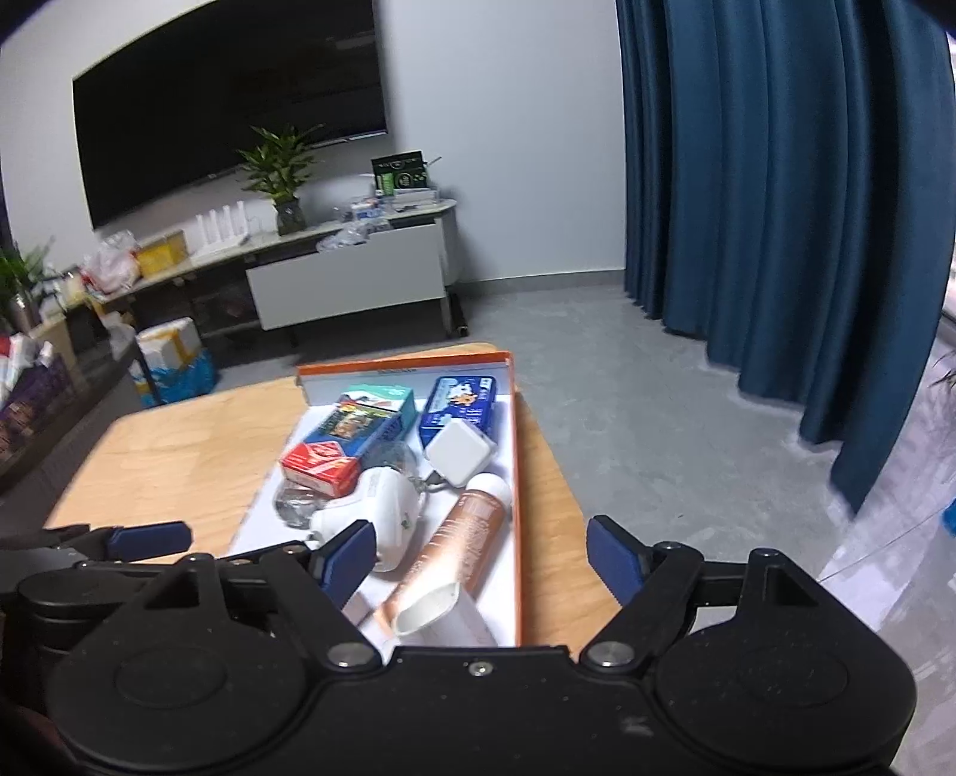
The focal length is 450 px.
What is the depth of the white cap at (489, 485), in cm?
31.7
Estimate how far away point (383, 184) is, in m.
1.477
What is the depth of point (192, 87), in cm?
111.7
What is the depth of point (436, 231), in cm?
125.2
